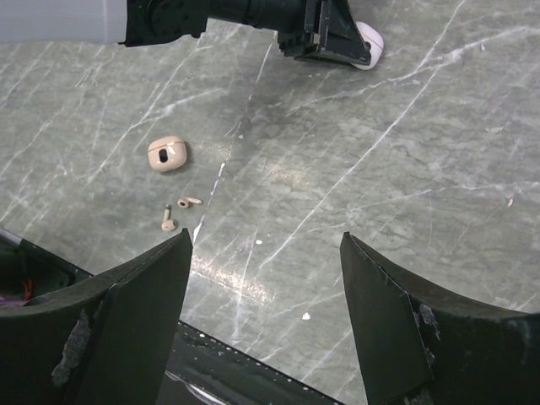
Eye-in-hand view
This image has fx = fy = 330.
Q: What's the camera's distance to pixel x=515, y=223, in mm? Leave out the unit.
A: 360
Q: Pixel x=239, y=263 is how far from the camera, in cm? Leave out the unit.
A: 42.4
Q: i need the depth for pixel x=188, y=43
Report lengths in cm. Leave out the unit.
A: 48.7
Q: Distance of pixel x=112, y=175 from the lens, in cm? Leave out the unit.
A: 48.6
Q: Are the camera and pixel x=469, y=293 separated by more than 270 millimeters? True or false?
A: True.
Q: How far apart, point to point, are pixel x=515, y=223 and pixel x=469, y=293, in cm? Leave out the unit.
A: 9.2
